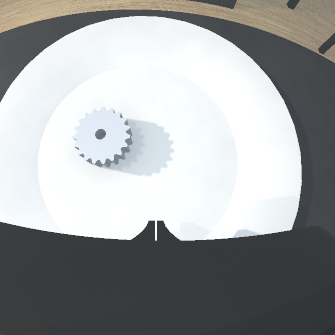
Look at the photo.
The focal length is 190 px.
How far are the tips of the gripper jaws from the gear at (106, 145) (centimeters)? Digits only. 6.0
